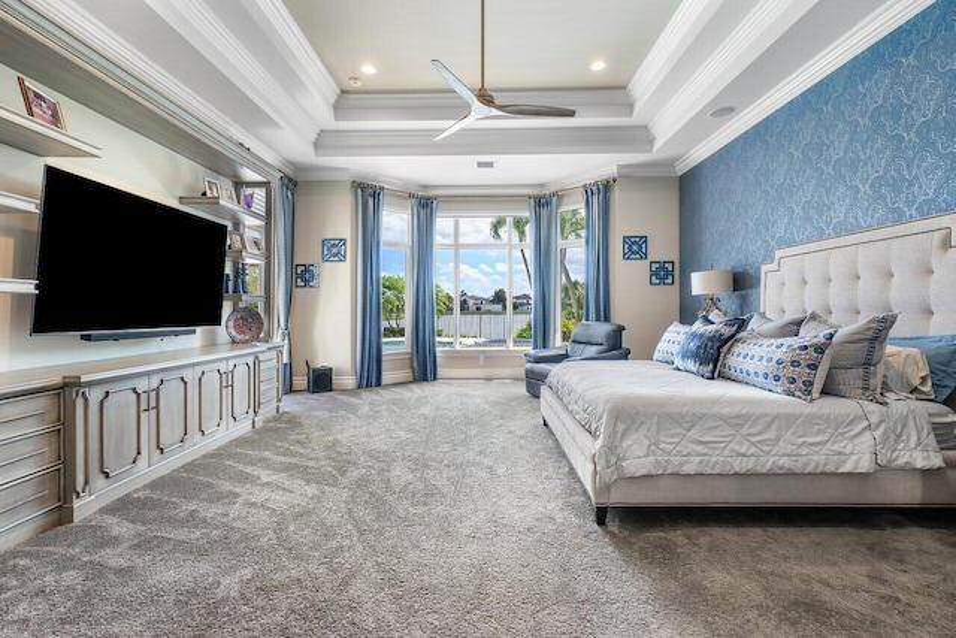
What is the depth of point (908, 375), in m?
2.127
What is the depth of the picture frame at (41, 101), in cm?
223.4
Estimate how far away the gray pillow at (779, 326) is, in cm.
273.2
